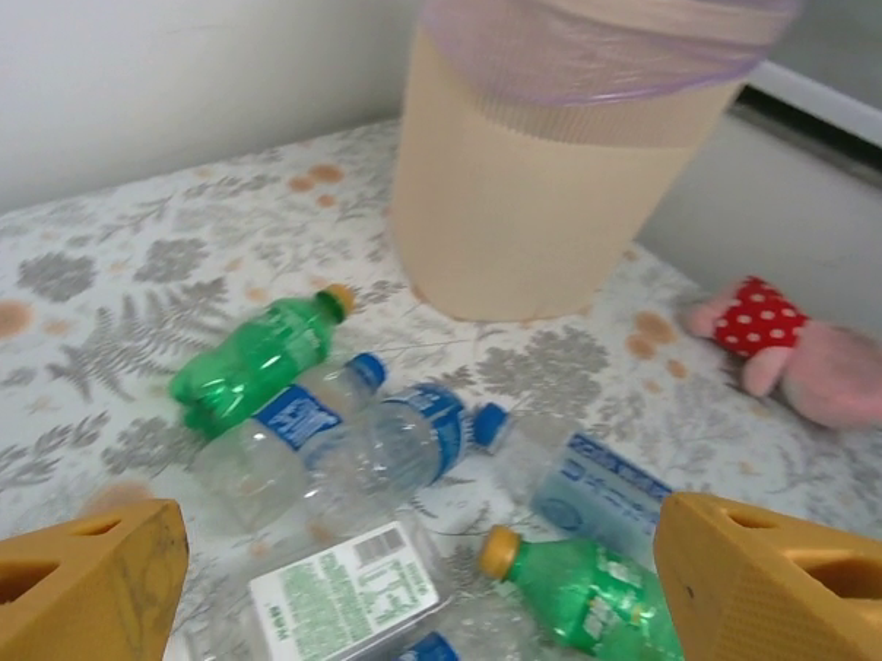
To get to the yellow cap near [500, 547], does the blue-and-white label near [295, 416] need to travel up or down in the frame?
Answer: down
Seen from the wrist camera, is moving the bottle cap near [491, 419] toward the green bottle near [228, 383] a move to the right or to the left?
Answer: left
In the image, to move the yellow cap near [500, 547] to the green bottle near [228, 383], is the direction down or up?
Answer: up
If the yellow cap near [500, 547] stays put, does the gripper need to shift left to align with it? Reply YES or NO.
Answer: NO
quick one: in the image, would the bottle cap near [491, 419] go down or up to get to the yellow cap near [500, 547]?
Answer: down
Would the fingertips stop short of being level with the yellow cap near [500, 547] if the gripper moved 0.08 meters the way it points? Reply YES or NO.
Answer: YES
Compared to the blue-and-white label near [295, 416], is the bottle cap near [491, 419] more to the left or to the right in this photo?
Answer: right
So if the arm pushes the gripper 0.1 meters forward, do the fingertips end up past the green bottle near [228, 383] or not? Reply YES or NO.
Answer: NO
